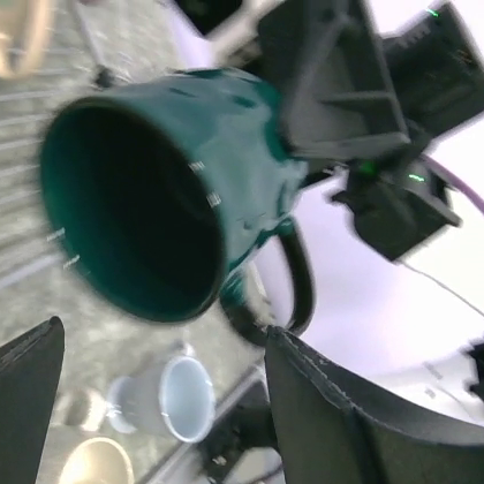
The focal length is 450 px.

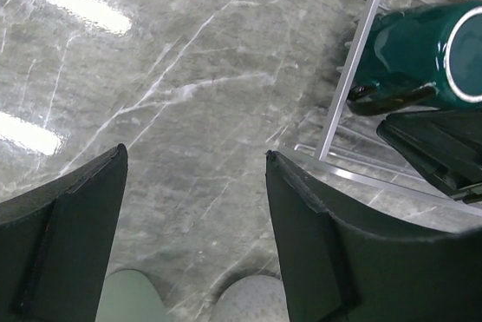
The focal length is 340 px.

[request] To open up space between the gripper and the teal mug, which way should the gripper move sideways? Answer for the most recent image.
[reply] left
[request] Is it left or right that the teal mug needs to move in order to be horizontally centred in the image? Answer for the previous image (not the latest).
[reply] right
